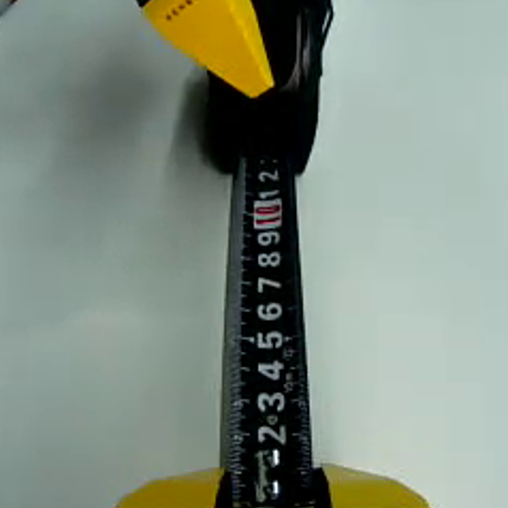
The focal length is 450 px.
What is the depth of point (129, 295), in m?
0.161
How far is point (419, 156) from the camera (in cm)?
19.6
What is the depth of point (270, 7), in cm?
14.9
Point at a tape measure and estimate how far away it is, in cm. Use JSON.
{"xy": [267, 421], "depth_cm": 11.9}
